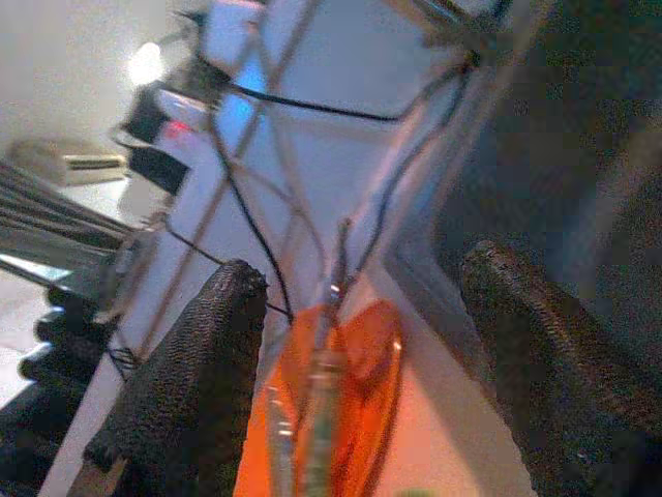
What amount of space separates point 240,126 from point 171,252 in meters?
0.16

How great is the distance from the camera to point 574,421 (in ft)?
0.20

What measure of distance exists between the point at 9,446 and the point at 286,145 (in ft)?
1.88

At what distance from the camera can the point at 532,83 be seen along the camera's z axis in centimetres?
39.9

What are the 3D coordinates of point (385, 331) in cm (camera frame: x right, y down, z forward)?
(4.5, 6.8, 35.6)

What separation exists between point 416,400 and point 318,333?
0.341ft

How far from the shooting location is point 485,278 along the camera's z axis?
0.293 ft

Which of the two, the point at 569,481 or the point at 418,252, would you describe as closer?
the point at 569,481

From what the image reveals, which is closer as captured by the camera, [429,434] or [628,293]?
[429,434]

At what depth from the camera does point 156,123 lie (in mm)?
500

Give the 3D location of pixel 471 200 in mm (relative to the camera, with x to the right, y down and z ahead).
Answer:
(135, -50, 406)

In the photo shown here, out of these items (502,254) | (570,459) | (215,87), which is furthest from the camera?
(215,87)

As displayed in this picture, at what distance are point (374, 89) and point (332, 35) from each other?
2.85 inches

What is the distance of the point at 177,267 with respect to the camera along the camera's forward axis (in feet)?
1.60

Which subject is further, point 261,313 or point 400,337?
point 400,337

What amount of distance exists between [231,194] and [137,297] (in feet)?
0.55

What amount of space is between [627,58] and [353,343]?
38.4 cm

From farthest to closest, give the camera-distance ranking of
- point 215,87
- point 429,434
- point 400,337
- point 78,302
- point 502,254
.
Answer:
1. point 78,302
2. point 215,87
3. point 400,337
4. point 429,434
5. point 502,254

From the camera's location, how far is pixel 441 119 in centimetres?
47.6

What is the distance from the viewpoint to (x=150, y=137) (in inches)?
20.06

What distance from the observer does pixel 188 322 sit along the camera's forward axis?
0.249 ft

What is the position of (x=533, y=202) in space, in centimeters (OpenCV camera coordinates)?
(19.9, -4.9, 41.0)

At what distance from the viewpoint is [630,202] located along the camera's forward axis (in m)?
0.40
